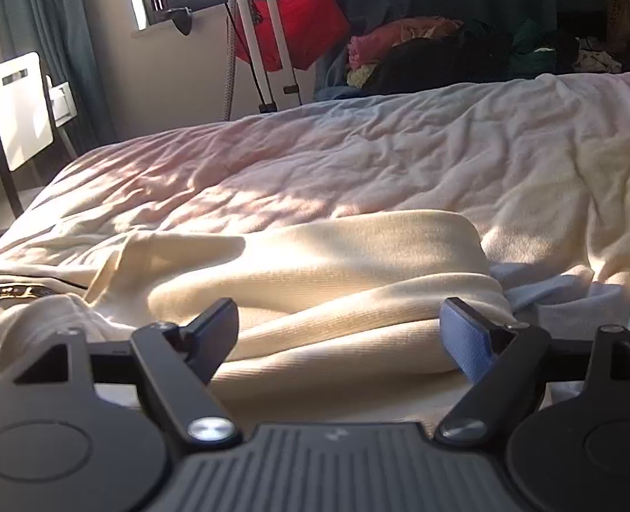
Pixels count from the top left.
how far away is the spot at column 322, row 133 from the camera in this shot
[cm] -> 57.8
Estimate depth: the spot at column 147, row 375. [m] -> 0.078
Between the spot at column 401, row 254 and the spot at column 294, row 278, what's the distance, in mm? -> 64
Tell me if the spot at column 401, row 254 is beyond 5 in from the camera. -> yep
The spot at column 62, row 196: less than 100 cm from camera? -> yep
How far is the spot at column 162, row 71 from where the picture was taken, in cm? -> 158.7
